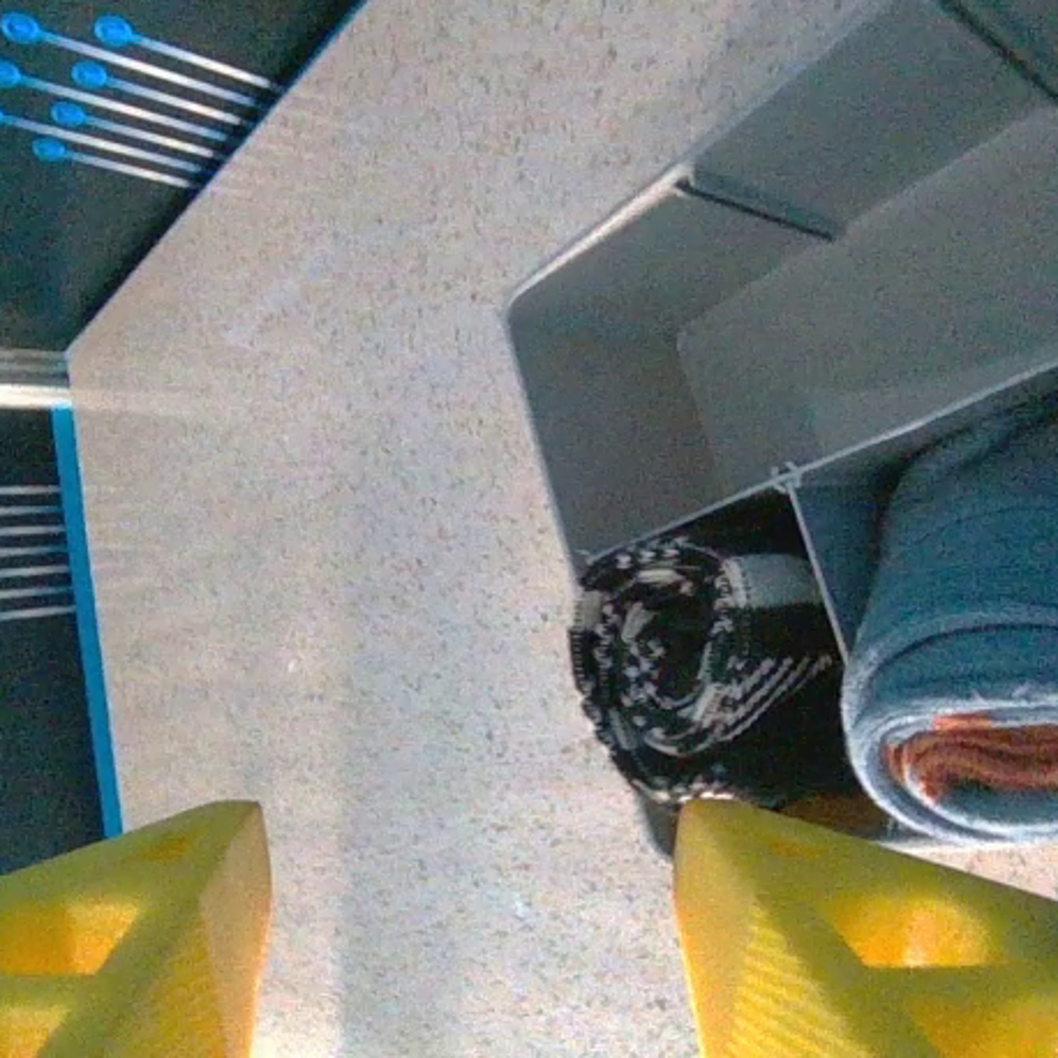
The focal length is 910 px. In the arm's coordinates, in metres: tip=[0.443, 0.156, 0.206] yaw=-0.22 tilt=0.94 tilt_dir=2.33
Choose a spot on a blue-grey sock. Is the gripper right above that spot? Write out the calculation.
Blue-grey sock: pixel (1019, 643)
Spot straight below the gripper: (884, 712)
Offset right in the picture ≈ 0.020 m
Offset up in the picture ≈ 0.014 m
Picture right, in the arm's axes = (cos(yaw), sin(yaw)) = (cos(-0.22), sin(-0.22)) = (0.976, -0.218)
Picture up, in the arm's axes = (-sin(yaw), cos(yaw)) = (0.218, 0.976)
Move = offset right × picture right + offset up × picture up = 0.020 × (0.976, -0.218) + 0.014 × (0.218, 0.976) = (0.023, 0.009) m
Target = tip + move = (0.443, 0.156) + (0.023, 0.009) = (0.466, 0.165) m
Length of the move = √(0.023² + 0.009²) = 0.025 m
Lined up (within 0.02 m)? 0.025 ≥ 0.02, so no
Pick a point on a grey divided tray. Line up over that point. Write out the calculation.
Grey divided tray: pixel (608, 412)
Spot straight below the gripper: (884, 712)
Offset right in the picture ≈ -0.101 m
Offset up in the picture ≈ 0.065 m
Picture right, in the arm's axes = (cos(yaw), sin(yaw)) = (cos(-0.22), sin(-0.22)) = (0.976, -0.218)
Picture up, in the arm's axes = (-sin(yaw), cos(yaw)) = (0.218, 0.976)
Move = offset right × picture right + offset up × picture up = -0.101 × (0.976, -0.218) + 0.065 × (0.218, 0.976) = (-0.084, 0.085) m
Target = tip + move = (0.443, 0.156) + (-0.084, 0.085) = (0.359, 0.241) m
Length of the move = √((-0.084)² + 0.085²) = 0.120 m
Lined up to begin with (within 0.02 m)? 0.120 ≥ 0.02, so no
